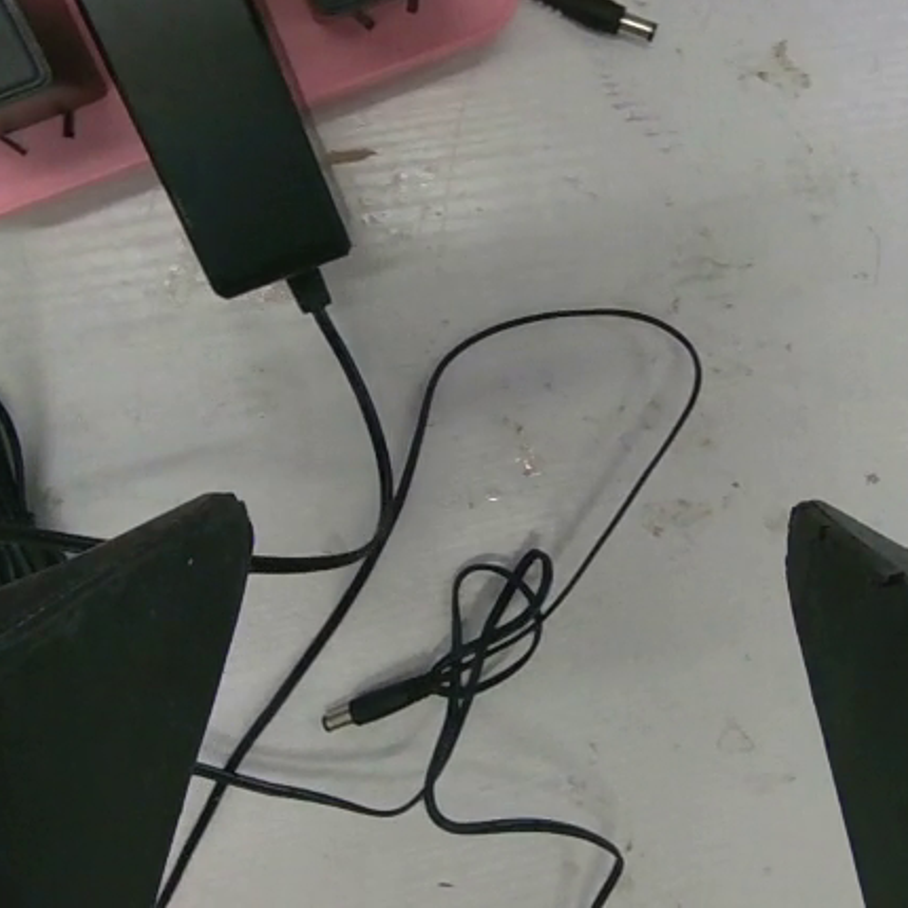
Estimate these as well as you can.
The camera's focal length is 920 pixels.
Input: Scanning the image column by column from left to right, which do you reach first, the pink socket block @ 444,26 or the long black adapter @ 203,96?
Output: the long black adapter
Input: If x increases rightward in the image, is the image x of the long black adapter @ 203,96 minus the image x of the pink socket block @ 444,26 positive or negative?
Output: negative
